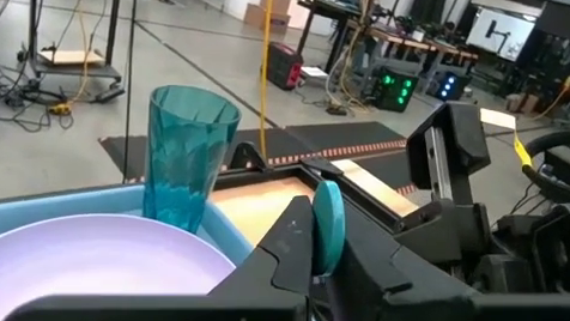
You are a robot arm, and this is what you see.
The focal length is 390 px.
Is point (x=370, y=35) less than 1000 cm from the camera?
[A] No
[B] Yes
B
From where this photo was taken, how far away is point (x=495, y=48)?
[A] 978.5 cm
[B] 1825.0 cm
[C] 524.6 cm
C
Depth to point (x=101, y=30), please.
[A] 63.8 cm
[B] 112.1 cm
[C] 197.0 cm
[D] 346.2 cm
D
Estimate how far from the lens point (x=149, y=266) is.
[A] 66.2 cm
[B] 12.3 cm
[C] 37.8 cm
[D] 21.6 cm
C
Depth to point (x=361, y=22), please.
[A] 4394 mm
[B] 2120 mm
A
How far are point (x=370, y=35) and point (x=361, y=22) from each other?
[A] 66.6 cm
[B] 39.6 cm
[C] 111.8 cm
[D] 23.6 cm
D
